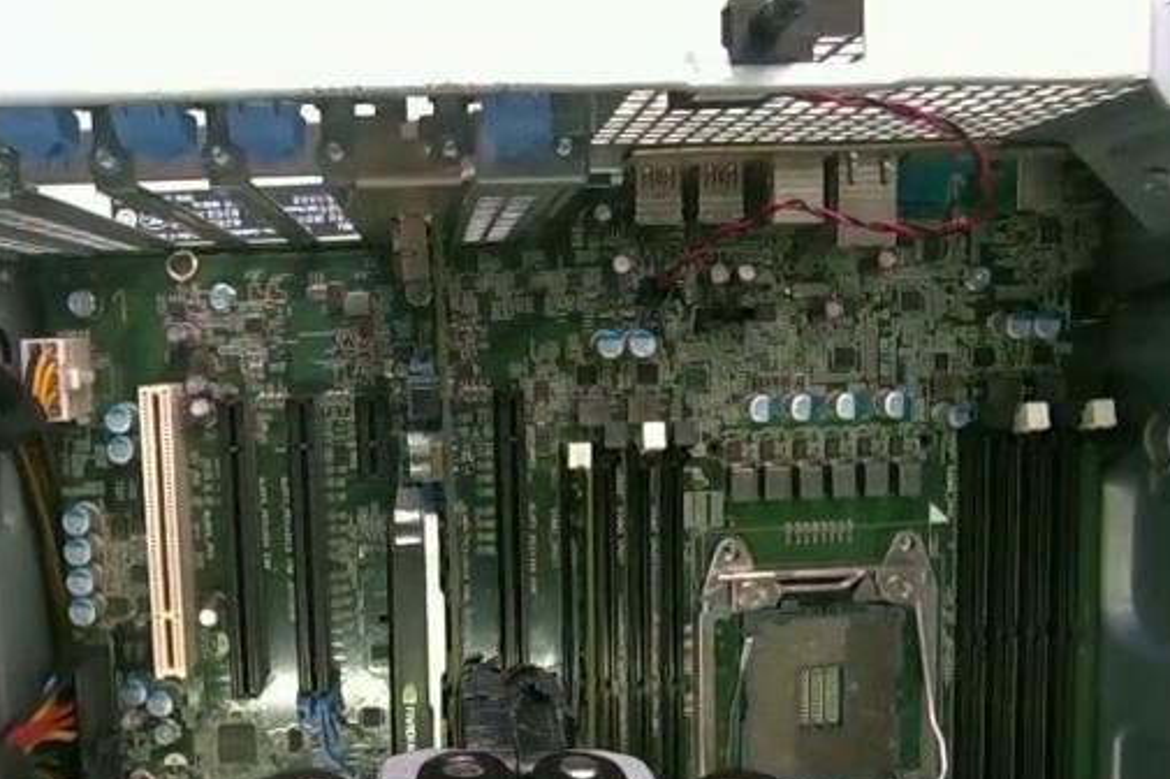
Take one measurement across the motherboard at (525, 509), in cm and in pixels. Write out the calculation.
Real size ≈ 27.8 cm
Edge pixels: (66, 510), (986, 508)
Apparent size = √((986 - 66)² + (510 - 508)²) = 920 px
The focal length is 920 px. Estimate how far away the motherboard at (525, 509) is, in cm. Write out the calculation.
Depth = focal length × real size / apparent size = 920 × 27.8 / 920 = 27.8 cm
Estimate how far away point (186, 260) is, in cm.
27.0
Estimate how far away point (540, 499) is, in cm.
27.8
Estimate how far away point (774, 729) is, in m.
0.285
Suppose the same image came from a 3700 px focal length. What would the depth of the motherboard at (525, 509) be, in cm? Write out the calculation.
Depth = focal length × real size / apparent size = 3700 × 27.8 / 920 = 111.8 cm
